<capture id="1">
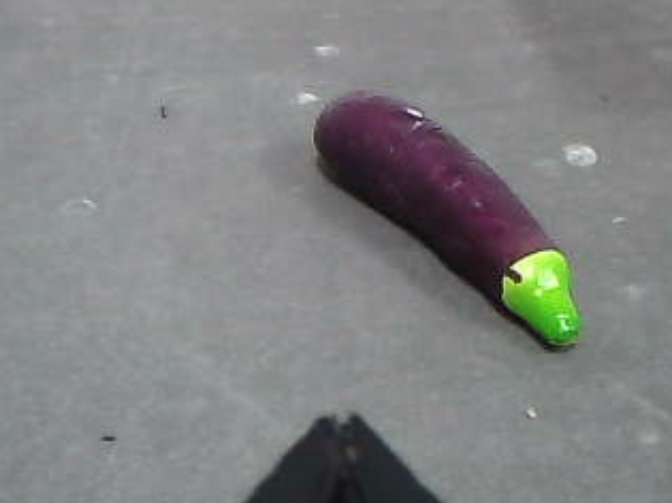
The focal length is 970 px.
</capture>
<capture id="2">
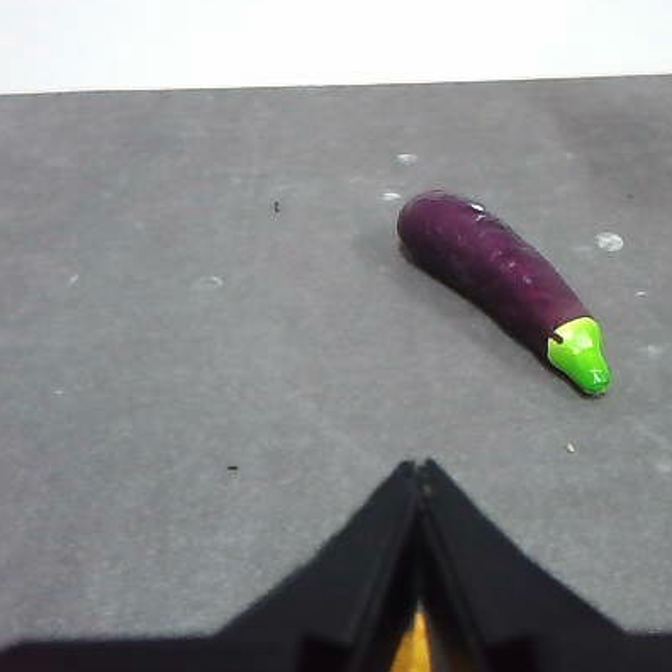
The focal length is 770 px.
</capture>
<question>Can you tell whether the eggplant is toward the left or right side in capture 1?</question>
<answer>right</answer>
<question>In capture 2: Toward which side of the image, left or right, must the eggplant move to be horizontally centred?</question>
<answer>left</answer>
